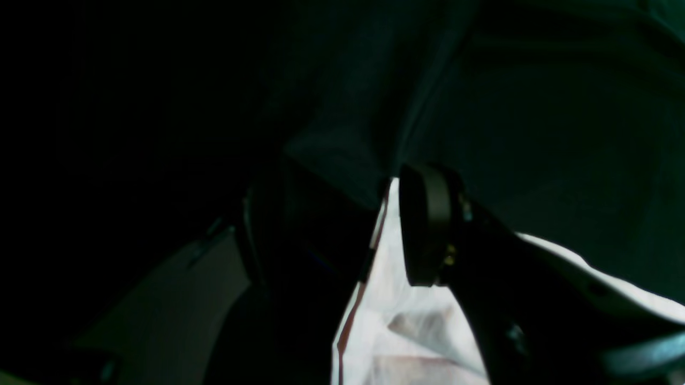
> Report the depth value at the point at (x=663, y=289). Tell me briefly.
18.7 centimetres or so.
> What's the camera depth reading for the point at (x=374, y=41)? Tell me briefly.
21.0 centimetres.
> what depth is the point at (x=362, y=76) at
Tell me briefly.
About 21.0 centimetres.
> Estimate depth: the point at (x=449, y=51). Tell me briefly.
Approximately 21.3 centimetres.
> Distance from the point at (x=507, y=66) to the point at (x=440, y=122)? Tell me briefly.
I'd say 7.0 centimetres.
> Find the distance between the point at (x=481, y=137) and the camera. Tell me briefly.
Its depth is about 21.5 centimetres.
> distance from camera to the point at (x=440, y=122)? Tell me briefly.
Close to 21.5 centimetres.
